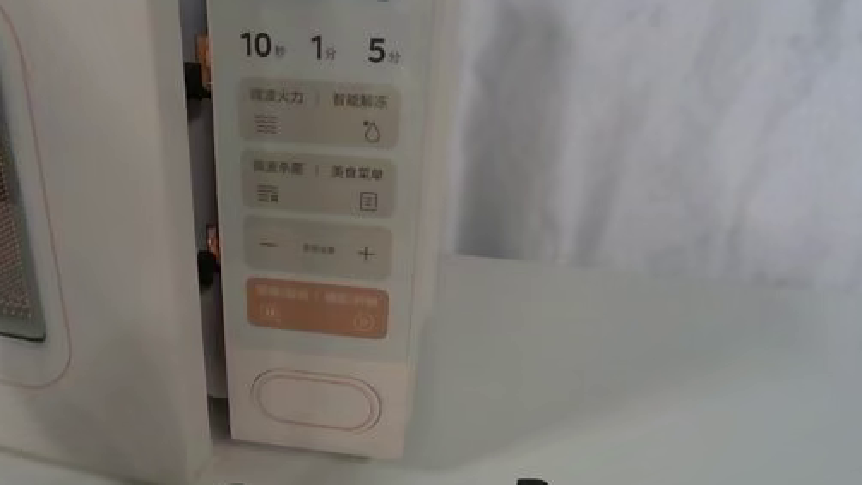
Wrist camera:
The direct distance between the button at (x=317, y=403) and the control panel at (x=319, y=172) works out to 0.11 m.
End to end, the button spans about 0.06 m.
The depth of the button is 0.30 m.
